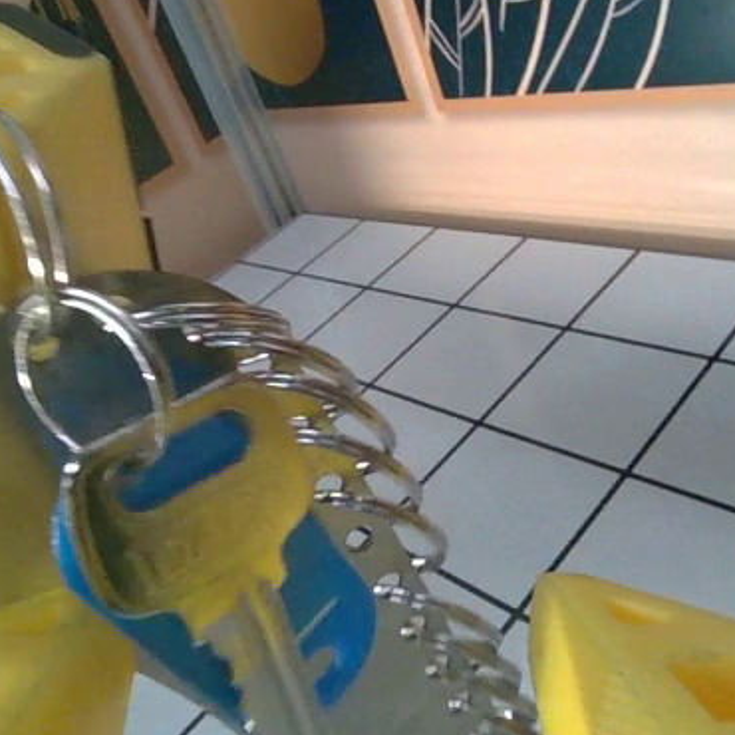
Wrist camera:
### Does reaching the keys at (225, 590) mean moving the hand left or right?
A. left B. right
A

